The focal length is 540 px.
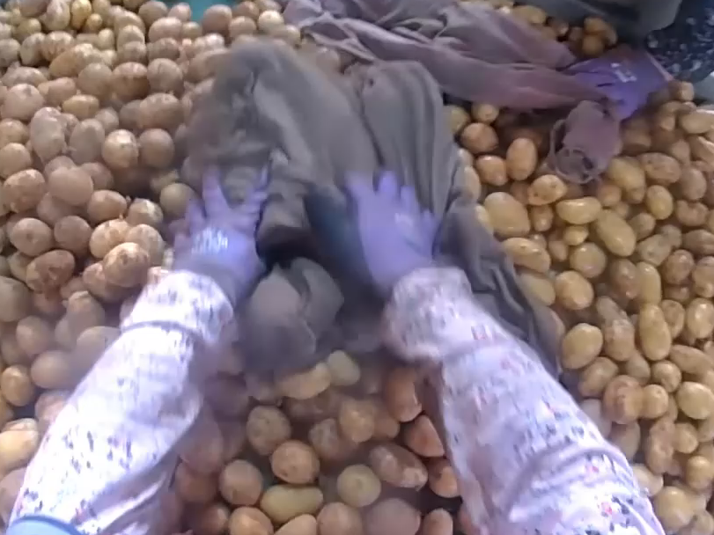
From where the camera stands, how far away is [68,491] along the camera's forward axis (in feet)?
0.790

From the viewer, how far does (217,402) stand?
0.489 metres

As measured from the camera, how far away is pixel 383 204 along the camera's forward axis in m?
0.509

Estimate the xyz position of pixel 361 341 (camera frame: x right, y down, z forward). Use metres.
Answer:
(0.004, 0.068, 0.496)

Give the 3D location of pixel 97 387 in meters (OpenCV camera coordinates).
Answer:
(-0.165, 0.070, 0.308)

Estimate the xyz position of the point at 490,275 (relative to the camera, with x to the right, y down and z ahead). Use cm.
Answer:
(13.7, 0.6, 54.7)

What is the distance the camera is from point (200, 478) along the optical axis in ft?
1.460

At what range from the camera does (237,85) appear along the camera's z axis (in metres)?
0.547

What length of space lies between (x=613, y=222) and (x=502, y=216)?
5.04 inches

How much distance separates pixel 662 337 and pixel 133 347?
0.503 meters

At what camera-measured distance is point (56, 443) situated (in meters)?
0.263

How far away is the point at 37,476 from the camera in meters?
0.244

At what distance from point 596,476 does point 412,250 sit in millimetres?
253

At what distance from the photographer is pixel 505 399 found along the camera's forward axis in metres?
0.338

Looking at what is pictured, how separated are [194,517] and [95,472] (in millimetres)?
216

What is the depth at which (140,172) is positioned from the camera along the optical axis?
0.572 m
